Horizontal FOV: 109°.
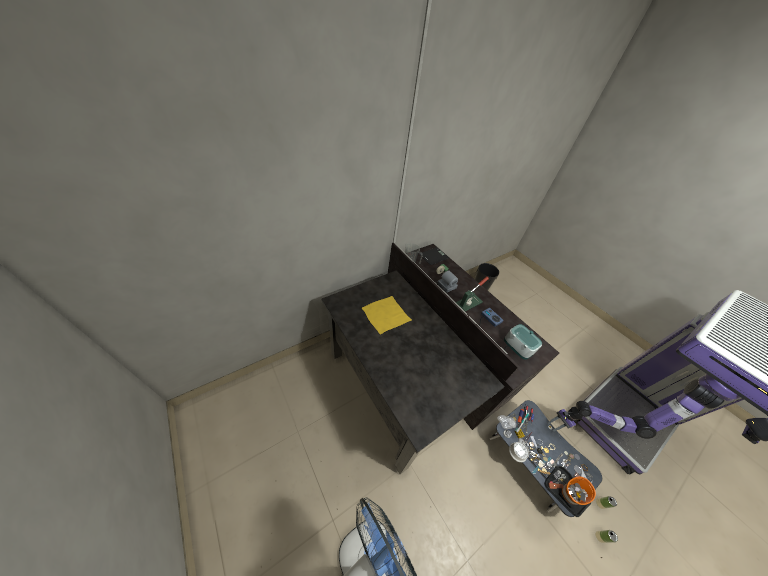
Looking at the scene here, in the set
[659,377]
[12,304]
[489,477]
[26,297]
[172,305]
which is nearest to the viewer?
[12,304]

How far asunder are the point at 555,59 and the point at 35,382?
3.308 metres

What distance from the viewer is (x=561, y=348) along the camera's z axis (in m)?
2.814

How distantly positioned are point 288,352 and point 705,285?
3670mm

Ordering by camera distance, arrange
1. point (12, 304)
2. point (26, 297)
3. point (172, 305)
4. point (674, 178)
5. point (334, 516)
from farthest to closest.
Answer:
point (674, 178) > point (334, 516) > point (172, 305) > point (26, 297) > point (12, 304)

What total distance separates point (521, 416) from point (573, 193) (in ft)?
7.968

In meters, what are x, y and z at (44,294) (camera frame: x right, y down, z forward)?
(-1.490, 0.029, 1.204)

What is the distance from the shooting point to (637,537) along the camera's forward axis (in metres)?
1.808

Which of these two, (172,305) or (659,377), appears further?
(659,377)

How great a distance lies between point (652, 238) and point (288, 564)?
12.452ft

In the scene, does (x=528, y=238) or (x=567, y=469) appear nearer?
(x=567, y=469)

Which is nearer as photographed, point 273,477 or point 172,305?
point 172,305

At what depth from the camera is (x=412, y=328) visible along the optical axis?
188.9cm

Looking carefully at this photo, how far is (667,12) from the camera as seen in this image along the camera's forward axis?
2048mm

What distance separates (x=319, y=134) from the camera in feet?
4.588

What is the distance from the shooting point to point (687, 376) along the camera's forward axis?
1999 mm

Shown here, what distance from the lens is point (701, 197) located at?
87.14 inches

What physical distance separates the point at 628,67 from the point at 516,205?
132.7 cm

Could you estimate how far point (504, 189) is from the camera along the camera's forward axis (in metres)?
2.667

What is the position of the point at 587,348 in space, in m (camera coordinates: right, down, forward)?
(2.109, 0.627, 2.845)

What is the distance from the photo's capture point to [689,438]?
2294mm

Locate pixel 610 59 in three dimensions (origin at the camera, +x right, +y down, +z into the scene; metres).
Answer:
(1.872, -1.889, 2.269)

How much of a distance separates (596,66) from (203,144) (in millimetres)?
2960
